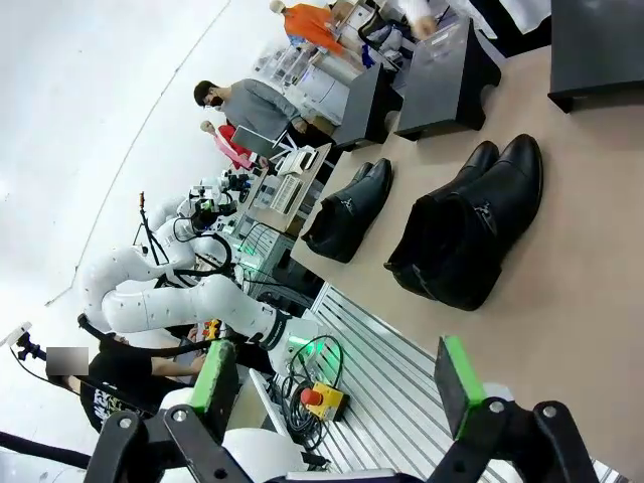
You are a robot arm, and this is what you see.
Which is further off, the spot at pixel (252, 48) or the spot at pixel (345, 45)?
spot at pixel (252, 48)
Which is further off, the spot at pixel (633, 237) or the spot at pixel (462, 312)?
spot at pixel (462, 312)
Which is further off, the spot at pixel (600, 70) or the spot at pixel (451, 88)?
spot at pixel (451, 88)
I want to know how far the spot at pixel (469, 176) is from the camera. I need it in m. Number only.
0.508
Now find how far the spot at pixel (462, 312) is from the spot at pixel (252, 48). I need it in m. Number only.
5.468
